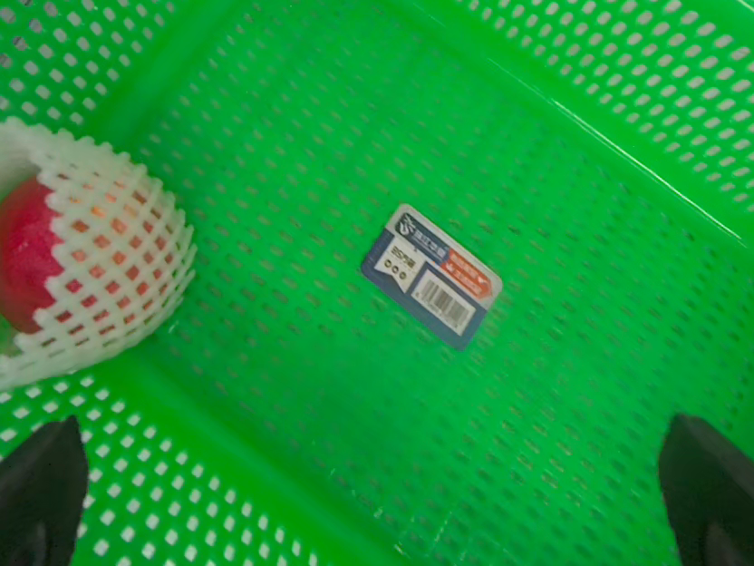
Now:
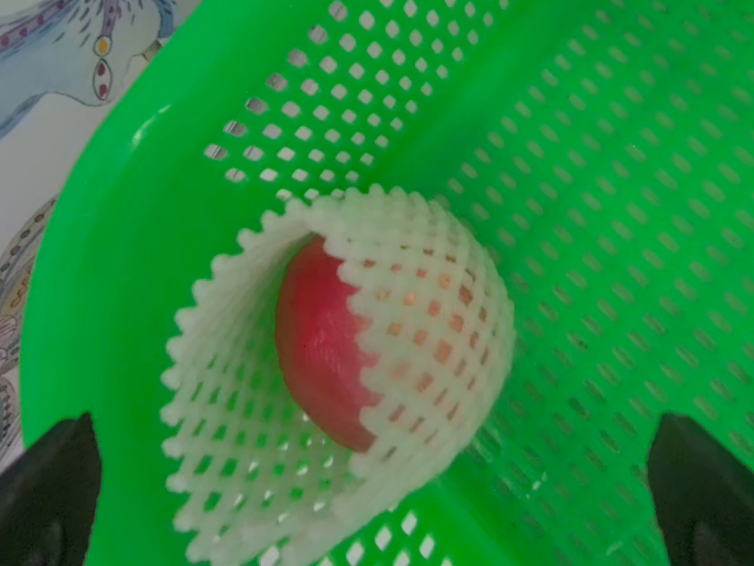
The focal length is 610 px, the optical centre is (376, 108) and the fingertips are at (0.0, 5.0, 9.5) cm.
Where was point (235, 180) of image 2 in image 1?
out of view
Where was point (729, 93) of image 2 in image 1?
[332, 64]
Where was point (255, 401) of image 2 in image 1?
out of view
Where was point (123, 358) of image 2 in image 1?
out of view
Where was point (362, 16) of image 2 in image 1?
[46, 5]
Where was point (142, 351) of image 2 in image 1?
out of view
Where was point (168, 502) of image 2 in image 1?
out of view
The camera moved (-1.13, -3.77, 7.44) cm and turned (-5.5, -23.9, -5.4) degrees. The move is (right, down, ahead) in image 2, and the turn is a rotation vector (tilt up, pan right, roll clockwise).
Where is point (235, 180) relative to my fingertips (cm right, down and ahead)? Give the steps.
Same point in image 1: out of view, so can't triangulate
Estimated depth ≈ 15.6 cm
Right of the camera = (x − centre x) × depth ÷ focal length = (235 − 376) × 15.6 ÷ 610 = -3.6 cm
Down from the camera = (y − centre y) × depth ÷ focal length = (180 − 108) × 15.6 ÷ 610 = 1.8 cm
From the fingertips = (right, down, depth) − fingertips = (-3.6, 1.8, 15.6) − (0.0, 5.0, 9.5) = (-3.6, -3.2, 6.1) cm
Between the fingers? no
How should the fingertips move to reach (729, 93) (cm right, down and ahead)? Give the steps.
Same point in image 1: (332, 64)
Lens distortion: small
Corrected for the turn = (332, 64) rotated by (5.5, 23.9, 5.4) degrees = (604, 8)
Parallax in x = 604 − 729 = -125 px
Pixels from centre = 604 − 376 = 228 px
Depth = (focal length × move right − pixels from centre × move ahead) ÷ parallax = (610 × (-1.13) − 228 × 7.44) ÷ (-125) = (-689.3 − 1696.32) ÷ (-125) = -2385.62 ÷ (-125) = 19.1 cm
Right of the camera = (x − centre x) × depth ÷ focal length = (729 − 376) × 19.1 ÷ 610 = 11.1 cm
Down from the camera = (y − centre y) × depth ÷ focal length = (93 − 108) × 19.1 ÷ 610 = -0.5 cm
From the fingertips = (right, down, depth) − fingertips = (11.1, -0.5, 19.1) − (0.0, 5.0, 9.5) = (11.1, -5.5, 9.6) cm
Between the fingers? no
